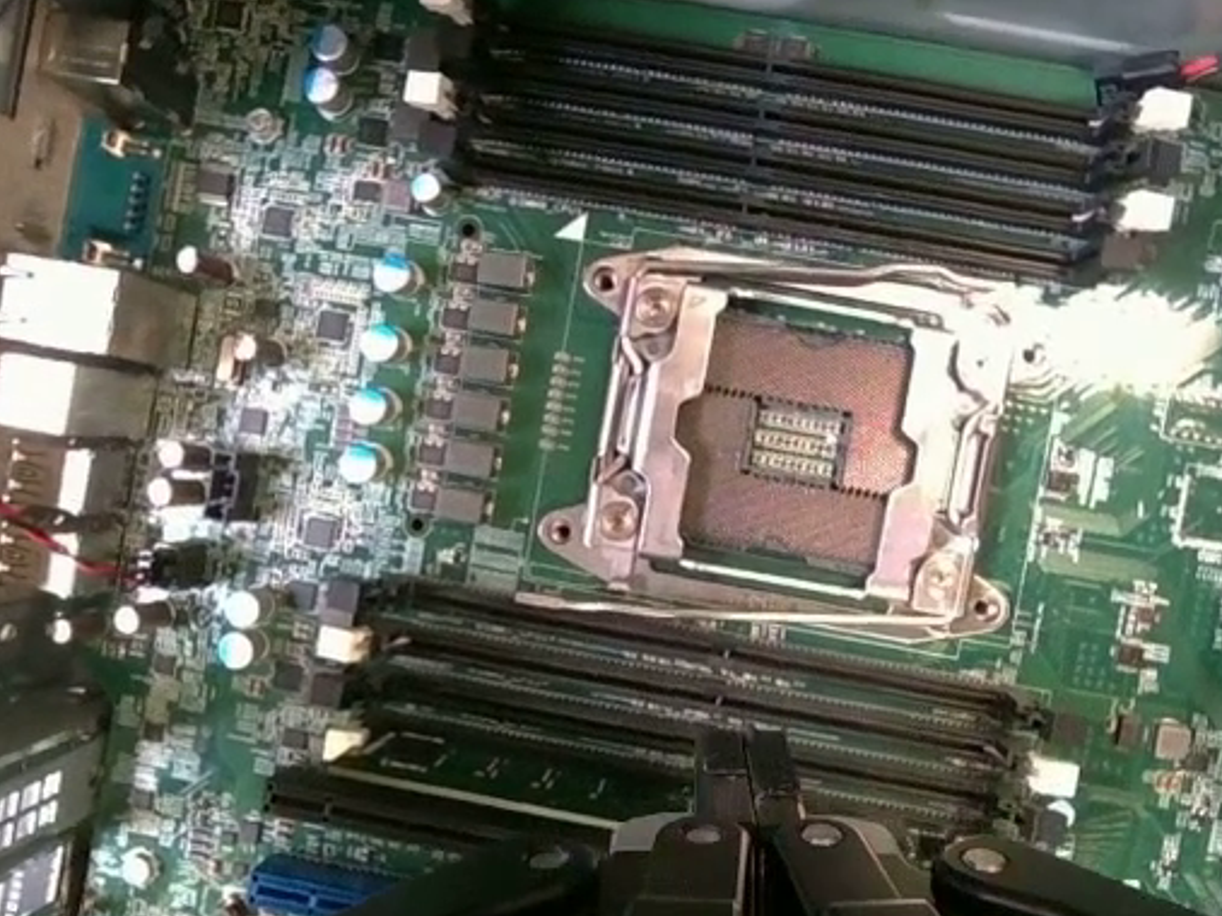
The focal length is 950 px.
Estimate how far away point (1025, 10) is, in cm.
18.8
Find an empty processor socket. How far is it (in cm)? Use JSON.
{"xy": [784, 439], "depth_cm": 20.4}
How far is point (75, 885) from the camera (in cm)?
21.5
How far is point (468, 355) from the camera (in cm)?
20.4
